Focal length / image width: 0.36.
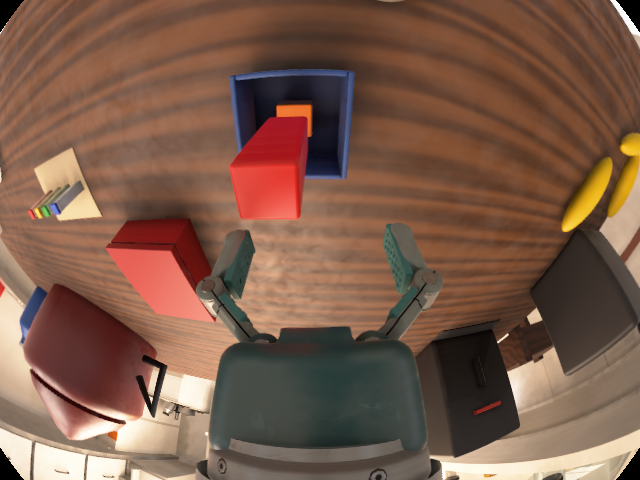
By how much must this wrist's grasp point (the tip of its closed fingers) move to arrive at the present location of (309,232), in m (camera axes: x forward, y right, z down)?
(0.205, -0.014, -0.009)

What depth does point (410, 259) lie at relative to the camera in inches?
3.68

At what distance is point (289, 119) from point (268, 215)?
0.078 meters

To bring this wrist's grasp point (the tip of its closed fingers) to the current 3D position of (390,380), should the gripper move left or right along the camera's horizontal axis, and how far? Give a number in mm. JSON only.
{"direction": "right", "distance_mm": 19}

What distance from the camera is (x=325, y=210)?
29.9 cm

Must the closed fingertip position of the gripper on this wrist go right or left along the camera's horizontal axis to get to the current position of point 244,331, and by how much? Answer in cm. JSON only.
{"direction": "left", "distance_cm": 2.7}

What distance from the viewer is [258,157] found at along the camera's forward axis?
0.085 meters

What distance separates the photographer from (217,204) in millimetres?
289

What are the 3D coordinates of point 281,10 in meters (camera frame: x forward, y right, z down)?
(0.137, -0.036, -0.216)

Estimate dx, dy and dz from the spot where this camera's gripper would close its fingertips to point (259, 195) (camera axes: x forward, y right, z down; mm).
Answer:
(-29, -24, -16)

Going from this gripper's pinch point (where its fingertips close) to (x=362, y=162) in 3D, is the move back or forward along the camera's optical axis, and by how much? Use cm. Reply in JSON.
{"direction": "forward", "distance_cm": 13.3}

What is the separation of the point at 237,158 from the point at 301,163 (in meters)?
0.028

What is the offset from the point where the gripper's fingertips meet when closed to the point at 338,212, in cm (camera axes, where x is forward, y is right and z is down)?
(18.1, 2.6, -3.4)

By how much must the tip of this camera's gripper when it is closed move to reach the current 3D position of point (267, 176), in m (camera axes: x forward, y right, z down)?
(-0.035, -0.019, -0.023)

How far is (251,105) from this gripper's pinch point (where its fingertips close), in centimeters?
15.9

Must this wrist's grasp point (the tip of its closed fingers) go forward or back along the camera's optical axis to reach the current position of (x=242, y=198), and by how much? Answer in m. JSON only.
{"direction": "back", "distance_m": 0.028}

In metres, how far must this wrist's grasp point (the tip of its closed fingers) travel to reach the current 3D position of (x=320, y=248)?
0.227

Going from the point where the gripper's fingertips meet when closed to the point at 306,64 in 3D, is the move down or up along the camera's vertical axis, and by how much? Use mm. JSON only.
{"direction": "up", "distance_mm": 169}

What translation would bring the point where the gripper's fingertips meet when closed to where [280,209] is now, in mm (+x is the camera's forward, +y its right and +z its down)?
(-24, -16, -11)

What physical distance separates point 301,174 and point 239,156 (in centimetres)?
2.9
